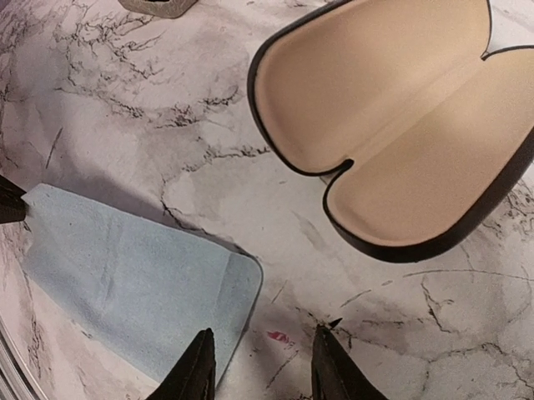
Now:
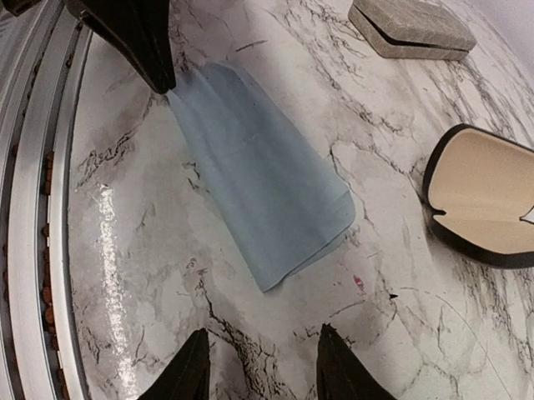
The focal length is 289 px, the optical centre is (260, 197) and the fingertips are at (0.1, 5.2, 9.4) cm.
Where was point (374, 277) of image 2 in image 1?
[294, 318]
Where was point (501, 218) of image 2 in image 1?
[461, 80]
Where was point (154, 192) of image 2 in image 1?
[73, 355]
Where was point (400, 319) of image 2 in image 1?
[362, 340]
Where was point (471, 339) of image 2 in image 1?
[493, 283]
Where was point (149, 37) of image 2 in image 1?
out of view
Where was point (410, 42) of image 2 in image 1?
out of view
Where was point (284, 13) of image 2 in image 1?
[67, 75]
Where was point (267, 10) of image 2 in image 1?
[53, 88]
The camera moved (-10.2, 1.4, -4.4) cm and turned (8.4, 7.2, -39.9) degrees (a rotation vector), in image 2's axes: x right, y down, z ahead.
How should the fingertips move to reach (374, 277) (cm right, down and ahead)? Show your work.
In image 1: (294, 318)
Lens distortion: large, but it mostly cancels out here
Without the rotation = (294, 318) rotated by (-8.4, -7.2, 39.9) degrees = (154, 350)
Parallax in x = 154 - 374 = -220 px
Pixels from centre = 154 - 260 = -106 px
Depth = (focal length · move right - pixels from centre · move ahead) / parallax = (289 · (-10.2) - (-106) · (-4.4)) / (-220) = (-2947.8 - 466.4) / (-220) = -3414.2 / (-220) = 15.5 cm
Right of the camera ≈ 6.7 cm
Down from the camera ≈ 4.6 cm
Offset = (right, down, depth) - fingertips = (6.7, 4.6, 15.5) - (0.1, 5.2, 9.4) = (6.6, -0.6, 6.1) cm
Would closing now pinch that exact spot? no
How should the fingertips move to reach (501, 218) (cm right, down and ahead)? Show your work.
In image 1: (461, 80)
Lens distortion: too large to triangulate
Depth by eye ≈ 17.4 cm
Right of the camera ≈ 19.3 cm
Down from the camera ≈ 1.7 cm
Offset = (right, down, depth) - fingertips = (19.3, 1.7, 17.4) - (0.1, 5.2, 9.4) = (19.2, -3.5, 8.0) cm
Would closing now pinch that exact spot? no
